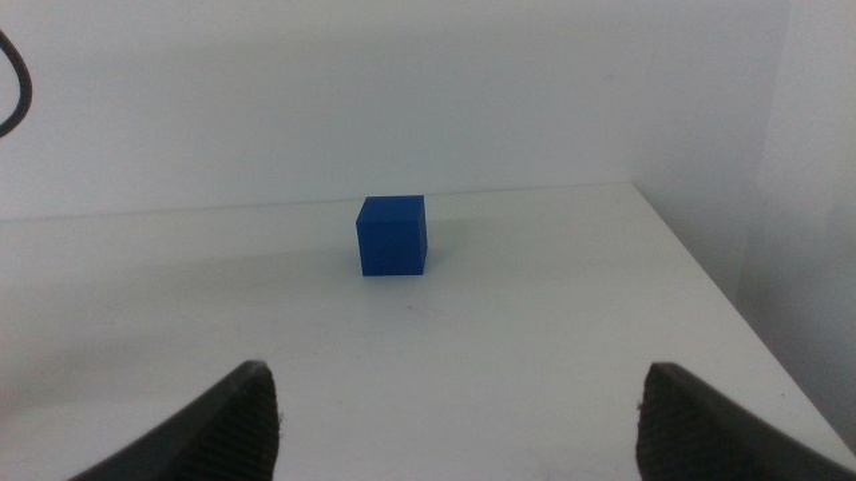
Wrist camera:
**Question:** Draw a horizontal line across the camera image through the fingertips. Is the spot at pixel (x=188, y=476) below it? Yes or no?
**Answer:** Yes

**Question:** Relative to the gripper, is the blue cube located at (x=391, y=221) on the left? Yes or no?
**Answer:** Yes

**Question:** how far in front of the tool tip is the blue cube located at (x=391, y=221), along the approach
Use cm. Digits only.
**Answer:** 34.4

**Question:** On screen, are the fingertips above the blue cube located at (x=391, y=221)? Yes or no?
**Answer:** No

